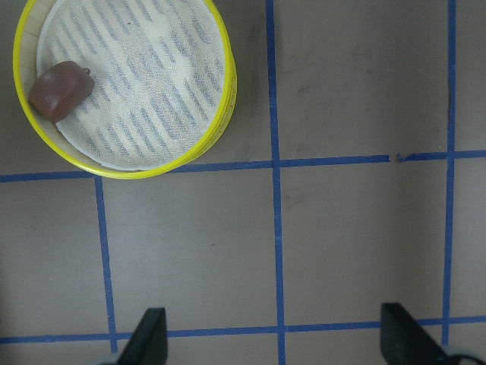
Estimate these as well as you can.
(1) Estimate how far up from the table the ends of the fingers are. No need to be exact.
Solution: I'd estimate 13 inches.
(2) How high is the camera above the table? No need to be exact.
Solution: It's 19 inches up.
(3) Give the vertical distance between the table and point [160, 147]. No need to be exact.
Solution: It's 3 inches up.
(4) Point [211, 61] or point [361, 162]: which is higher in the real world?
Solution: It's point [211, 61].
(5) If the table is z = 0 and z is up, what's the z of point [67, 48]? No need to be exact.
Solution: Its height is 3 inches.
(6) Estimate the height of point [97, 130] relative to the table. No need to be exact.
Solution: Its height is 3 inches.
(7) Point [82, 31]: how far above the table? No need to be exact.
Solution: It's 3 inches up.
